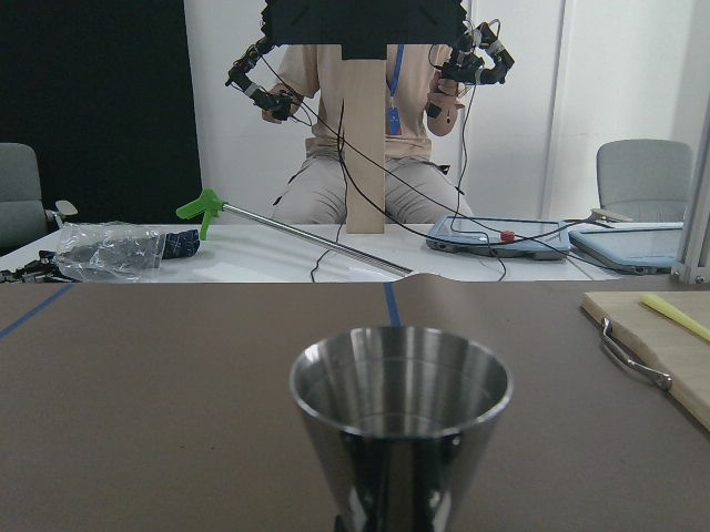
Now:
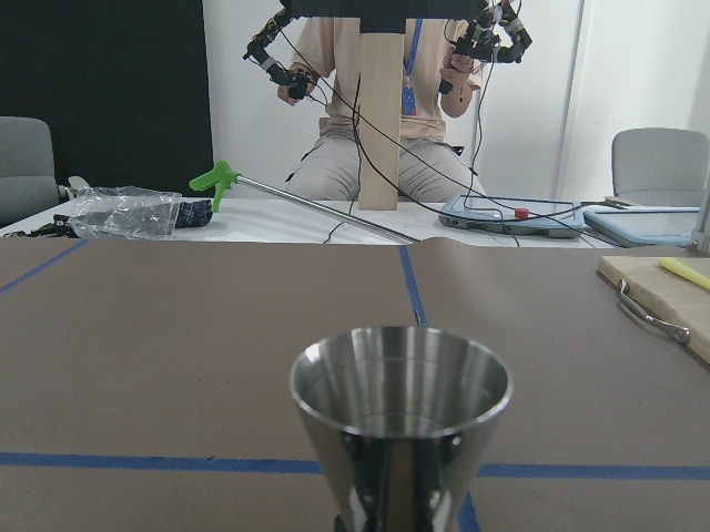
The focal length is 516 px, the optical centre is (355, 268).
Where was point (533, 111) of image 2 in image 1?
[517, 124]
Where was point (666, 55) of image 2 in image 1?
[646, 67]
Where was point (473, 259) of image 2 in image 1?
[458, 297]
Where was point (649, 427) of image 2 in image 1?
[631, 487]
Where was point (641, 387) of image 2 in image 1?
[624, 441]
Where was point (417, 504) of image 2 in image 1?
moved
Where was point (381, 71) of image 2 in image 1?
[364, 97]
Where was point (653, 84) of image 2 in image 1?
[635, 95]
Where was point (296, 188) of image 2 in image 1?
[284, 212]
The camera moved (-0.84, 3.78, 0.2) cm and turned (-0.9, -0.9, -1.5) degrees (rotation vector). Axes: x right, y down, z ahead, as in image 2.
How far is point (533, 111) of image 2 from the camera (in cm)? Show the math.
In image 1: (517, 124)
Lens distortion: small
With the camera's turn undone = (517, 124) rotated by (0.9, 0.9, 1.5) degrees = (531, 119)
Shift in y = 119 - 111 = 8 px, too small to triangulate
Depth ≈ 247.3 cm
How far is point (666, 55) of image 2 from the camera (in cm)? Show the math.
In image 1: (646, 67)
Lens distortion: small
With the camera's turn undone = (646, 67) rotated by (0.9, 0.9, 1.5) degrees = (664, 64)
Shift in y = 64 - 55 = 9 px, too small to triangulate
Depth ≈ 240.2 cm
